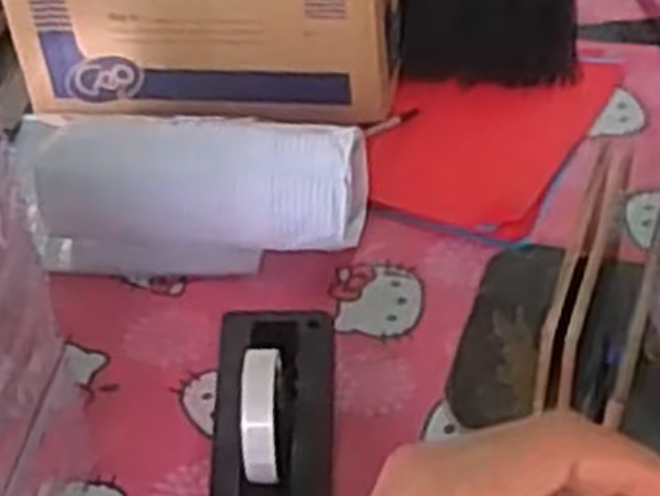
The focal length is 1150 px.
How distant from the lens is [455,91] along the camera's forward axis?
1.108 m

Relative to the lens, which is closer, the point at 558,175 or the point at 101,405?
the point at 101,405

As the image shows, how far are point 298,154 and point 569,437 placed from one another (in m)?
0.597

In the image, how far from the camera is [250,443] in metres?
0.692

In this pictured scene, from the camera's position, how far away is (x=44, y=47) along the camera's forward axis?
108.6cm

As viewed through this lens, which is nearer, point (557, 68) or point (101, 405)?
point (101, 405)

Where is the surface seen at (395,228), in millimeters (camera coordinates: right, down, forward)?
(54, -16, 977)

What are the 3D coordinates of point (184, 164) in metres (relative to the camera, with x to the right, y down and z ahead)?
(-0.117, -0.067, 0.920)

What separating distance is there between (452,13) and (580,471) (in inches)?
33.72

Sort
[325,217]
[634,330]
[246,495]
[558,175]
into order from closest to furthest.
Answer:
1. [246,495]
2. [634,330]
3. [325,217]
4. [558,175]

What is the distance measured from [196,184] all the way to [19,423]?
0.985 feet

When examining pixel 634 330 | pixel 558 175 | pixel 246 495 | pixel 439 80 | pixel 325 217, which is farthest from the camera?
pixel 439 80

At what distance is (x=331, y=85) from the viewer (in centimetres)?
106.3

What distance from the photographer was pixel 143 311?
92.6cm

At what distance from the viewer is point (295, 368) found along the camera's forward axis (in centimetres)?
74.6

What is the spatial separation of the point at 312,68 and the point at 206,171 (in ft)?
0.603

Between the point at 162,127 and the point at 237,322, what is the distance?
0.229 meters

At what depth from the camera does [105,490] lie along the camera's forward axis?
788 millimetres

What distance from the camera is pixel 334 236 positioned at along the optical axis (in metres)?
0.901

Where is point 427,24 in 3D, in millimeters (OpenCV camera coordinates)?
(92, -213, 1131)

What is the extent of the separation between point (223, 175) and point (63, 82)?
27.7 centimetres

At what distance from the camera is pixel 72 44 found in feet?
3.572

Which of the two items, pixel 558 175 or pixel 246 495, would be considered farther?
pixel 558 175
